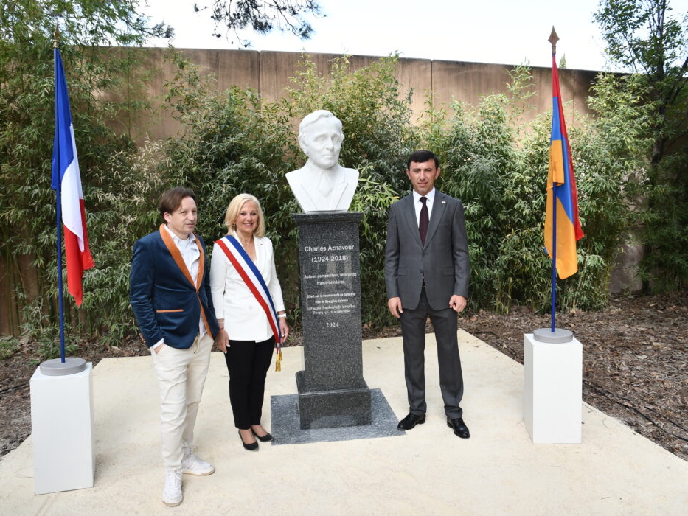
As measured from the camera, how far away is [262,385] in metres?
2.62

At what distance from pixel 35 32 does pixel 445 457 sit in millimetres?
4347

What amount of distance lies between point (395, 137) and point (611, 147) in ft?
7.45

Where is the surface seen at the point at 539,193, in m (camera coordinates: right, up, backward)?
(2.01, 0.66, -5.21)

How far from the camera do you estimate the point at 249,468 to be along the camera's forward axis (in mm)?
2408

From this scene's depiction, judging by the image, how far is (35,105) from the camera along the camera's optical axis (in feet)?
13.4

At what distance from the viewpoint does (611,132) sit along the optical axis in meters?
5.12

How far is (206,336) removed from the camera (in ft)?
7.60

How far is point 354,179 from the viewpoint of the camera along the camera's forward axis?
293 centimetres

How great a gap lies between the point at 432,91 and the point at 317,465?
4.33 metres

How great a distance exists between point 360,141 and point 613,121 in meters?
2.63

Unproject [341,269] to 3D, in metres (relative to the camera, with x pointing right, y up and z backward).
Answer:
(-0.02, -0.06, -2.78)

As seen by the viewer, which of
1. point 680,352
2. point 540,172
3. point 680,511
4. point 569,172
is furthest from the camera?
point 540,172

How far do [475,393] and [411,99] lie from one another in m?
3.22

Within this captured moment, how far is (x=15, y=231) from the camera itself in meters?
4.52

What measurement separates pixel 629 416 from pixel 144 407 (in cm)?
300

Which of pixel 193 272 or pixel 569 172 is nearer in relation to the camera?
pixel 193 272

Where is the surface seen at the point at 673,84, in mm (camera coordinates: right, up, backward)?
(3627, 1911, -5577)

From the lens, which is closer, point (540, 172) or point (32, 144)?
point (32, 144)

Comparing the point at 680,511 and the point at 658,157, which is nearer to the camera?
the point at 680,511

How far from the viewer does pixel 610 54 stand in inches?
226

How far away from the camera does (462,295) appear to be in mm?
2674

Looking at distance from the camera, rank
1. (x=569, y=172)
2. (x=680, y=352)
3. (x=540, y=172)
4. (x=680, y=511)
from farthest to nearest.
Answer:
(x=540, y=172), (x=680, y=352), (x=569, y=172), (x=680, y=511)
